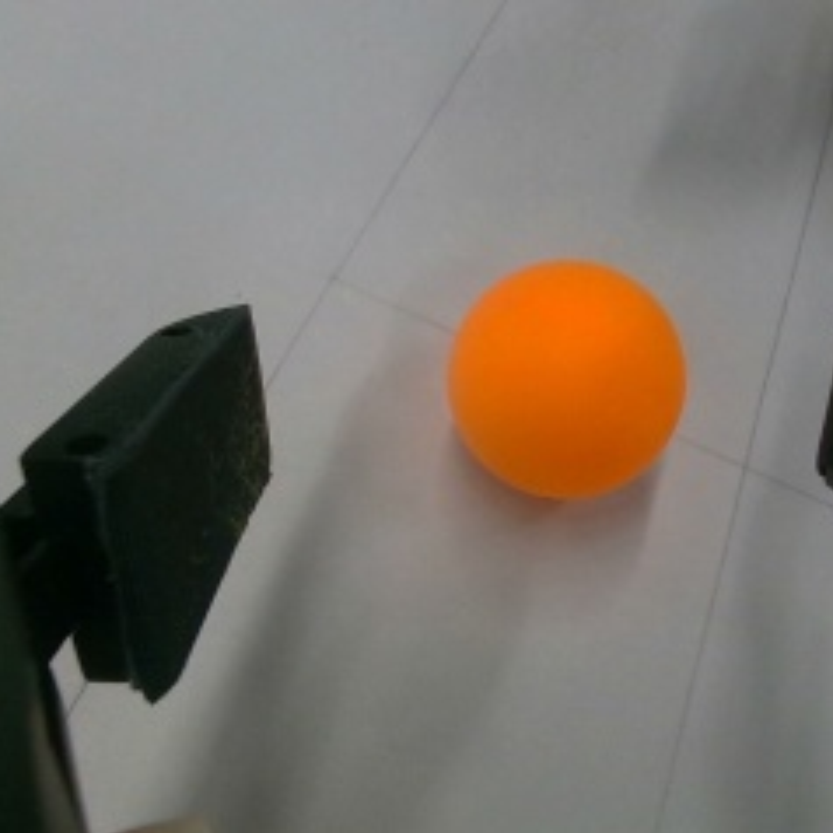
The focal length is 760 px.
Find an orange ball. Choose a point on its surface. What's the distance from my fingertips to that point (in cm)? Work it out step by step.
Where the fingertips would meet: at (529, 387), depth ≈ 10.8 cm
Orange ball: at (565, 383), depth ≈ 11.3 cm
Forward = object depth - fingertip depth = 11.3 - 10.8 = 0.5 cm
Right of the fingertips ≈ 0.5 cm
Down from the fingertips ≈ -0.1 cm
Distance = √(forward² + right² + down²) = √(0.5² + 0.5² + (-0.1)²) = 0.7 cm
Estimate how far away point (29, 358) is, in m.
0.133
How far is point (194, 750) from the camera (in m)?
0.113
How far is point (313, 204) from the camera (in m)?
0.160
